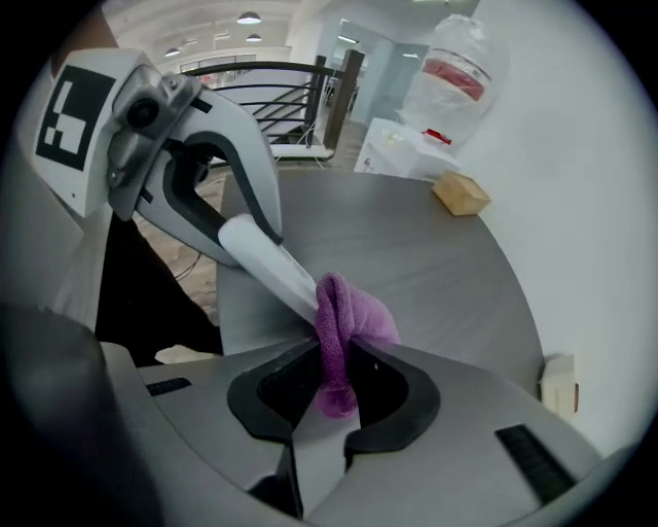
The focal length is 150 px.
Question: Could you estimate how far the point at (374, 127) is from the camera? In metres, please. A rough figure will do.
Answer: The point at (374, 127) sits about 0.48m away.

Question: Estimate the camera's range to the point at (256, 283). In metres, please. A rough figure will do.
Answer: That's 0.17m.

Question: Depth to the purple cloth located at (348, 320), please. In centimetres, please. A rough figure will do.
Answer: Approximately 10cm.

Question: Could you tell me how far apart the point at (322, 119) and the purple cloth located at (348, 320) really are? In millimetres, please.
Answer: 2386mm

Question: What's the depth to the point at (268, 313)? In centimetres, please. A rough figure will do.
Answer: 16cm.

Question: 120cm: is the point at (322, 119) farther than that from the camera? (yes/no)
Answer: yes

